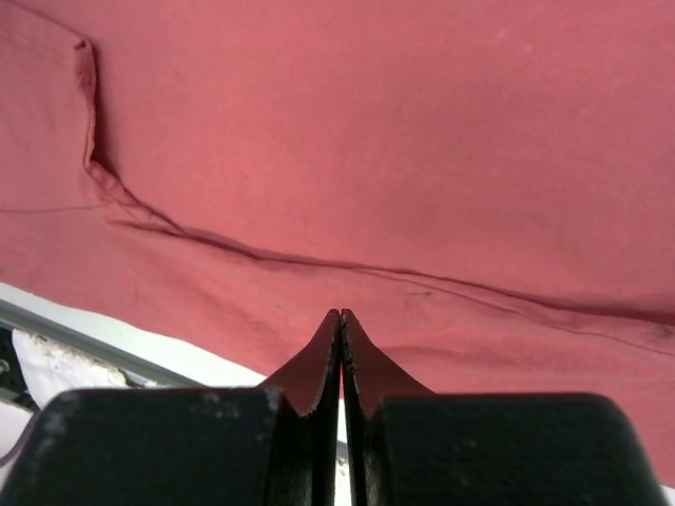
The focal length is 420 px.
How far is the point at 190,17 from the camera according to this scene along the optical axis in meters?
0.213

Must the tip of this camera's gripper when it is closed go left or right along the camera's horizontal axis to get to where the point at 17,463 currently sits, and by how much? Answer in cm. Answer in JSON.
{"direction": "left", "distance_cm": 2.4}

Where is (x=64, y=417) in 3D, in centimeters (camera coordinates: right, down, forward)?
(-2.3, 1.3, 3.3)

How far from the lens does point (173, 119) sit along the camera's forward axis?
240mm

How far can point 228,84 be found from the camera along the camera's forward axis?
8.71 inches

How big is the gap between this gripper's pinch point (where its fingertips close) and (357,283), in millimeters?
92

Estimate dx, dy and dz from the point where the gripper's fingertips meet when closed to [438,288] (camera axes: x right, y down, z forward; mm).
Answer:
(51, -2, 76)

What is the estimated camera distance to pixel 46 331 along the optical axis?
366mm

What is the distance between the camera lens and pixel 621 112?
0.170 meters

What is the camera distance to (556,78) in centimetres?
17.3

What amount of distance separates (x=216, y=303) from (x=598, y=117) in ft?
0.786

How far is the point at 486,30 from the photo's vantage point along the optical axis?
17.5 centimetres

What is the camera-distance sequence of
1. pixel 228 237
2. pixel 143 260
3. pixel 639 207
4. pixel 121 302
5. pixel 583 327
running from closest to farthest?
pixel 639 207, pixel 583 327, pixel 228 237, pixel 143 260, pixel 121 302

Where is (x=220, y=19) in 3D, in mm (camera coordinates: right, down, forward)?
(-64, -122, 209)

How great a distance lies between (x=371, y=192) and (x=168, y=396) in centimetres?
19.3

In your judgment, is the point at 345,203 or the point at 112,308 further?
the point at 112,308

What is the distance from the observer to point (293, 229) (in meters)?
0.243

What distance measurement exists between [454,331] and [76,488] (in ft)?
0.718

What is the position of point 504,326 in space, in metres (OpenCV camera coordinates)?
(0.085, 0.036, 0.223)

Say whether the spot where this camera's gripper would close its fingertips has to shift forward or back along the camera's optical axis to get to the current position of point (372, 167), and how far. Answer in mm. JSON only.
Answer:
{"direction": "forward", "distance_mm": 64}

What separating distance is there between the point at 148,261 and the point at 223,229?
70mm

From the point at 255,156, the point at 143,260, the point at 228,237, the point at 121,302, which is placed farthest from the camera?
the point at 121,302

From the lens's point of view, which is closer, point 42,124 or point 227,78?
point 227,78

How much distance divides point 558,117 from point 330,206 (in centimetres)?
11.8

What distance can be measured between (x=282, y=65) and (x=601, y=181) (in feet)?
0.528

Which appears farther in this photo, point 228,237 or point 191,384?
point 191,384

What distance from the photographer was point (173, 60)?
22.6cm
